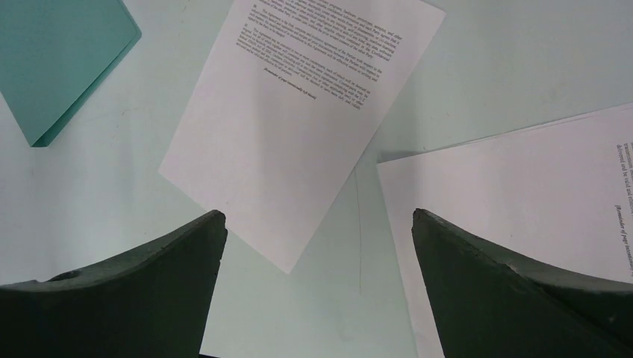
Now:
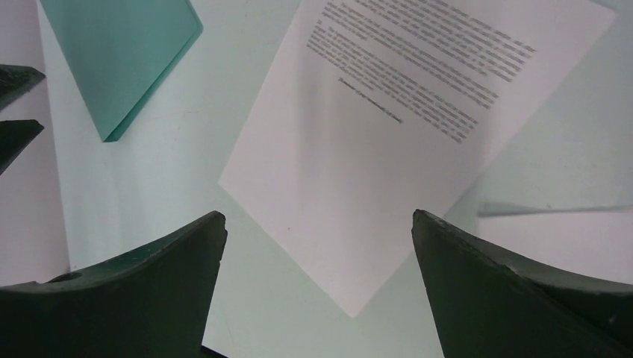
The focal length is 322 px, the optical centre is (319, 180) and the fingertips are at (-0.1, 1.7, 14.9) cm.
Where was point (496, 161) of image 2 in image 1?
[385, 120]
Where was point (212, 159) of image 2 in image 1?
[152, 150]
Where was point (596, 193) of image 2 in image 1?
[453, 134]
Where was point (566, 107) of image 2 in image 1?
[425, 75]
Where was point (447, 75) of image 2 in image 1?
[345, 59]
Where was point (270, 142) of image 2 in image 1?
[207, 128]
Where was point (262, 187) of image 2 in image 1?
[201, 169]
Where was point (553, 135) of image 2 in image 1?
[420, 96]
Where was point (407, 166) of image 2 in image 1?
[322, 133]
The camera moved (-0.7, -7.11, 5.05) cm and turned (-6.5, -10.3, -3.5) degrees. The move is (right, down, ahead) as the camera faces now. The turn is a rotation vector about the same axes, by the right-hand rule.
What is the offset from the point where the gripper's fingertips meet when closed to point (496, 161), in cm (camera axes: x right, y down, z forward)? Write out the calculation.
Same point in image 1: (385, 120)
Lens distortion: small
Corrected for the turn = (385, 120) rotated by (6.5, 10.3, 3.5) degrees = (456, 83)
Disparity in y = 83 − 161 = -78 px
Pixels from centre = 83 − 180 = -97 px
Depth = (focal length × move down − pixels from centre × move ahead) ÷ disparity = (322 × (-7.11) − (-97) × 5.05) ÷ (-78) = (-2289.42 − (-489.85)) ÷ (-78) = -1799.57 ÷ (-78) = 23.1 cm
Right of the camera ≈ 12.9 cm
Down from the camera ≈ -1.4 cm
From the fingertips = (right, down, depth) − fingertips = (12.9, -1.4, 23.1) − (-0.1, 1.7, 14.9) = (13.0, -3.1, 8.2) cm
Between the fingers? no
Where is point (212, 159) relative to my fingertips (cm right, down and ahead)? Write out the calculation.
Same point in image 1: (152, 150)
Lens distortion: small
Corrected for the turn = (152, 150) rotated by (6.5, 10.3, 3.5) degrees = (221, 108)
Disparity in y = 108 − 159 = -51 px
Pixels from centre = 108 − 180 = -72 px
Depth = (focal length × move down − pixels from centre × move ahead) ÷ disparity = (322 × (-7.11) − (-72) × 5.05) ÷ (-51) = (-2289.42 − (-363.6)) ÷ (-51) = -1925.82 ÷ (-51) = 37.8 cm
Right of the camera = (x − centre x) × depth ÷ focal length = (212 − 319) × 37.8 ÷ 322 = -12.6 cm
Down from the camera = (y − centre y) × depth ÷ focal length = (159 − 180) × 37.8 ÷ 322 = -2.5 cm
From the fingertips = (right, down, depth) − fingertips = (-12.6, -2.5, 37.8) − (-0.1, 1.7, 14.9) = (-12.5, -4.2, 22.9) cm
Between the fingers? no
